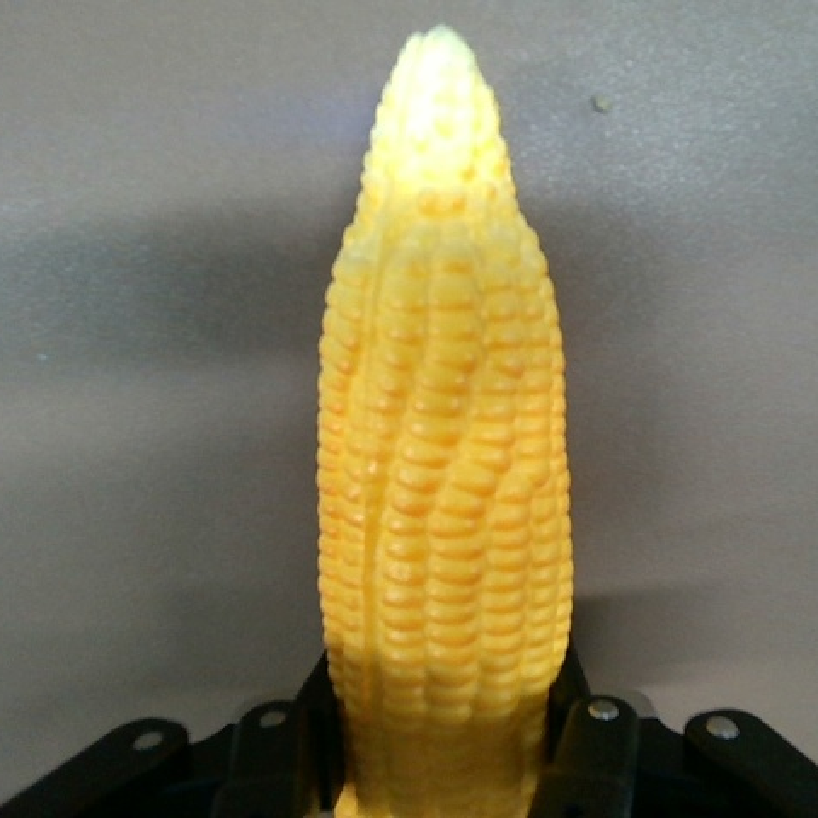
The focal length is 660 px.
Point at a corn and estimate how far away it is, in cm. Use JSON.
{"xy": [443, 478], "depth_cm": 10.3}
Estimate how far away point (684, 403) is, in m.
0.140
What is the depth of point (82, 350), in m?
0.135
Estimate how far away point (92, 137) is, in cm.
12.4
